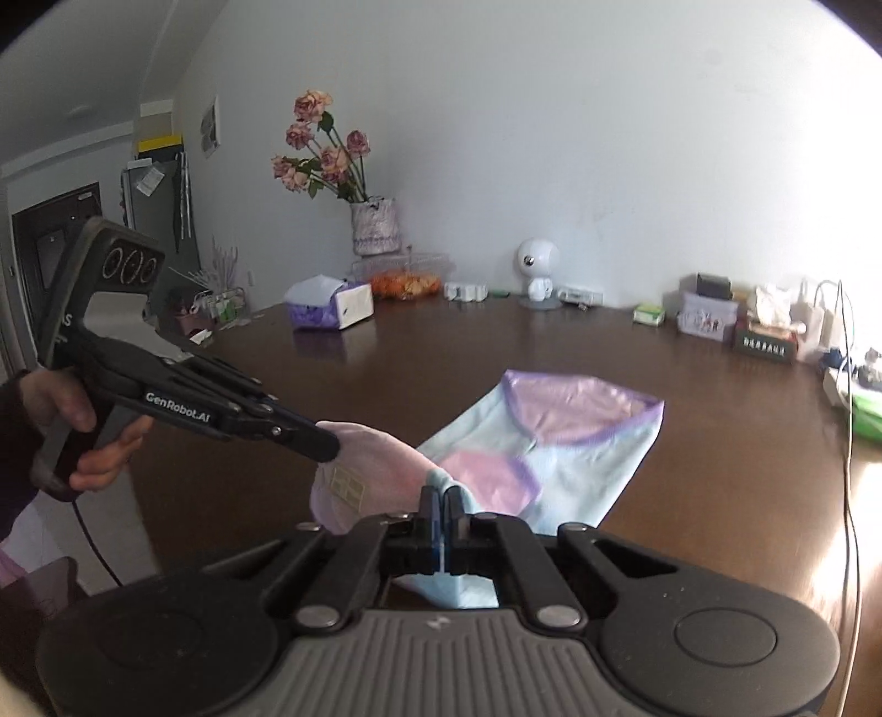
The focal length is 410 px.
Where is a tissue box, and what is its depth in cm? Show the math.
Pixel: (320, 302)
Endpoints: (327, 328), (329, 277)
Size in pixels = √((329 - 327)² + (328 - 277)²) = 51 px
Physical size ≈ 9.4 cm
Depth = focal length · physical size / size in pixels = 410 · 9.4 / 51 = 75.6 cm
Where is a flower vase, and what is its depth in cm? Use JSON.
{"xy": [375, 220], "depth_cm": 98.7}
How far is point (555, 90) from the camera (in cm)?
61.4
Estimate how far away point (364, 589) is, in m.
0.07
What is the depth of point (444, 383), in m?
0.48
